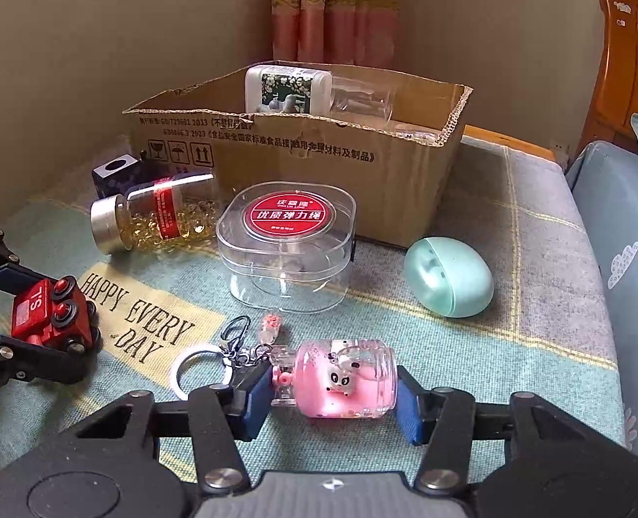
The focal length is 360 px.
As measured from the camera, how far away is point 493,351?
17.5 centimetres

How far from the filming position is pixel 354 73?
40.3cm

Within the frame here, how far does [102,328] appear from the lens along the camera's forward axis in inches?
7.30

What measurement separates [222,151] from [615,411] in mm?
296

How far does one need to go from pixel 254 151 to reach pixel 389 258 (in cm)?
11.2

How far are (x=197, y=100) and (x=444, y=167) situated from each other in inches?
10.02

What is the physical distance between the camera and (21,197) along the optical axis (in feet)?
1.062

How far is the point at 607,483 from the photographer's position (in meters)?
0.040

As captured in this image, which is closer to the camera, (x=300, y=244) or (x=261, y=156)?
(x=300, y=244)

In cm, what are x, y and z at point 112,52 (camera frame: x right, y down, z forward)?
(-28.3, -28.9, 38.9)

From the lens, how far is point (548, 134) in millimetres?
1135

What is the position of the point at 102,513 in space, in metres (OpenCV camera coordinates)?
(-0.034, 0.038, 0.039)

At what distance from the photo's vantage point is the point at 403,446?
137 millimetres

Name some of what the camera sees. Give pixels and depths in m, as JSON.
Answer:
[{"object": "pink bottle keychain", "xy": [345, 378], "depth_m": 0.125}, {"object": "cardboard box", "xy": [326, 147], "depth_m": 0.212}]

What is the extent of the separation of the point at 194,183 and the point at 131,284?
0.250ft

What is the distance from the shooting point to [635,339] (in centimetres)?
47.8

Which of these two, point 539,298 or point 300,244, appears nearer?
point 300,244

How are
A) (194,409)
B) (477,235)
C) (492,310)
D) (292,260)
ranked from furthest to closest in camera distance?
(477,235), (492,310), (292,260), (194,409)
